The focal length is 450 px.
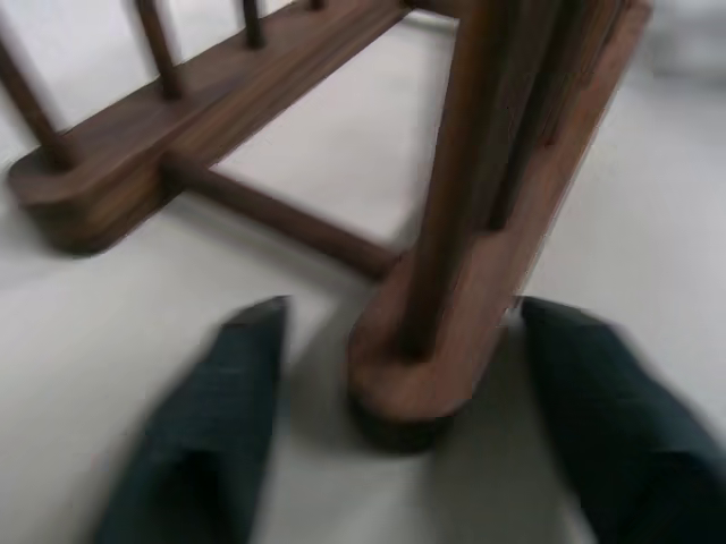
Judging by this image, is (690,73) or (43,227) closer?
(43,227)

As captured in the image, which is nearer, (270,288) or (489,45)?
(489,45)

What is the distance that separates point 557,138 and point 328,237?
73 millimetres

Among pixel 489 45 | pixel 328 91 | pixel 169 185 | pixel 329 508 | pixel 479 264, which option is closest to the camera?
pixel 489 45

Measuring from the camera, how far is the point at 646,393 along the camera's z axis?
2.65 inches

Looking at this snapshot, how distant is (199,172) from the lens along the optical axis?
0.406 ft

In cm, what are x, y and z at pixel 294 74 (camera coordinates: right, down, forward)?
(-2.5, -7.4, 16.6)

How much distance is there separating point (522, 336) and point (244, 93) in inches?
4.46

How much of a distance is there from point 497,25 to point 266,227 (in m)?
0.083

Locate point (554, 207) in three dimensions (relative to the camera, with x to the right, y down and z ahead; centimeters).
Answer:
(4.8, -1.6, 11.3)

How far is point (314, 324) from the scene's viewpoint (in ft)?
0.345

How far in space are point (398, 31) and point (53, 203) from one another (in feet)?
0.562

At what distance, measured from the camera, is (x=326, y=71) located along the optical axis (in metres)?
0.183

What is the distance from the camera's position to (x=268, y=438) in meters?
0.081

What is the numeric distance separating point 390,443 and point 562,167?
87 millimetres

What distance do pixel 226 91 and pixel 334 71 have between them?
63 millimetres

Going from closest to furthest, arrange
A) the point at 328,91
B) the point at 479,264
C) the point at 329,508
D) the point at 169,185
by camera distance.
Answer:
1. the point at 329,508
2. the point at 479,264
3. the point at 169,185
4. the point at 328,91

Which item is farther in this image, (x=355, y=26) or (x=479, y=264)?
(x=355, y=26)

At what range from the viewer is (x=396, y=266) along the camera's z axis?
0.102m

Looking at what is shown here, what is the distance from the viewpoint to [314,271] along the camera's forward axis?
116mm

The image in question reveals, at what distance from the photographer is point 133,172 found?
0.393 ft

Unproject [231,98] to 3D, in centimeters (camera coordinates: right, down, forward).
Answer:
(-4.1, -5.6, 14.2)

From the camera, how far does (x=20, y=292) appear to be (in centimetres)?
10.9
